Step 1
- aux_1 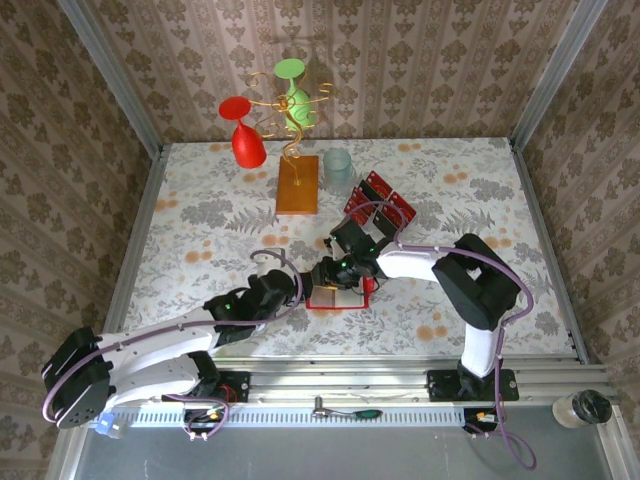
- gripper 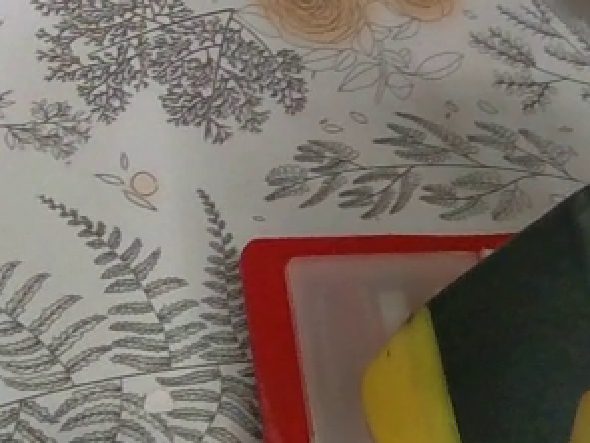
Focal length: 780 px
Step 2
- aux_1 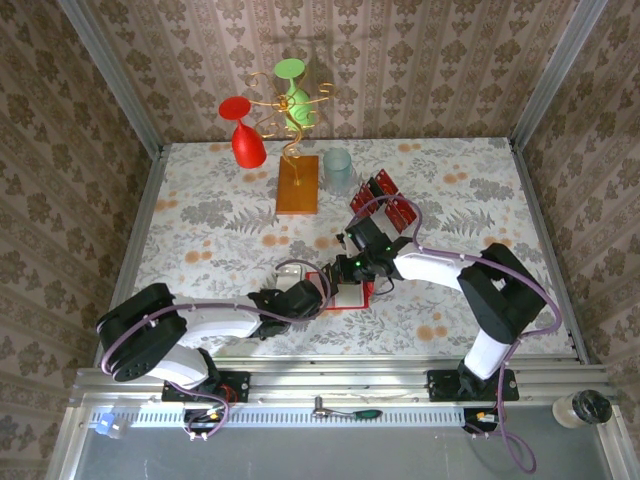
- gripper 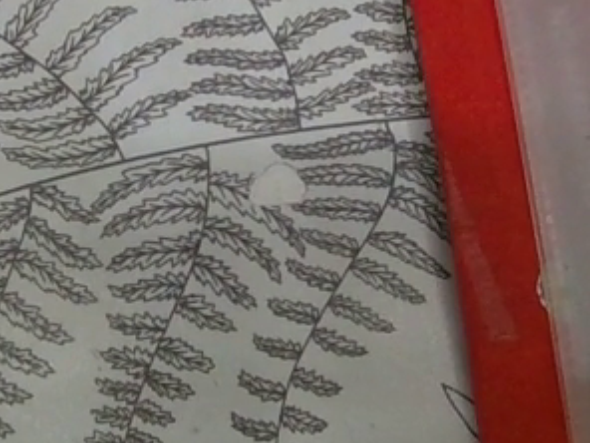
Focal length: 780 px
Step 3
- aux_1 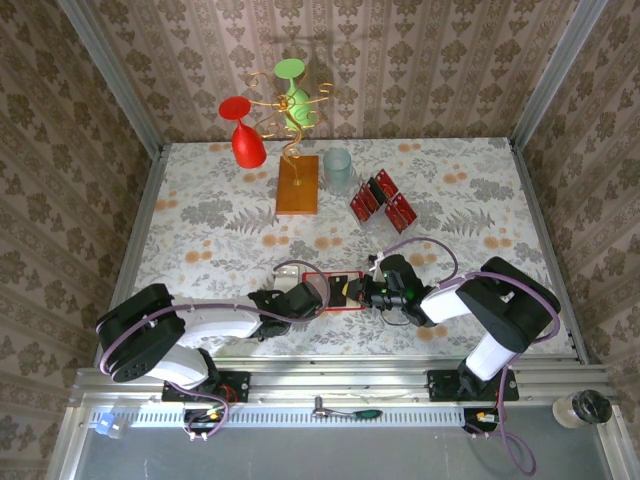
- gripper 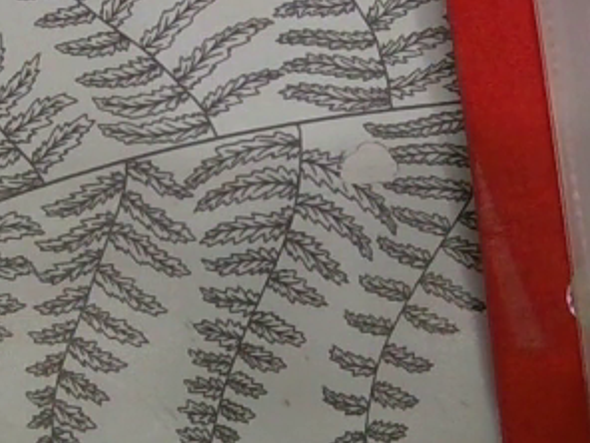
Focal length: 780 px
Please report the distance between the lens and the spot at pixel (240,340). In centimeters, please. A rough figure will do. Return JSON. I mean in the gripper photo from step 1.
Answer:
{"value_cm": 21}
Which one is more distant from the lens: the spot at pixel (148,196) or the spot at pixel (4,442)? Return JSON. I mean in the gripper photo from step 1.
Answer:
{"value": "spot at pixel (148,196)"}
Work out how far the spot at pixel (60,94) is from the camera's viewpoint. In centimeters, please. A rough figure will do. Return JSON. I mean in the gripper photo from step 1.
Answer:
{"value_cm": 21}
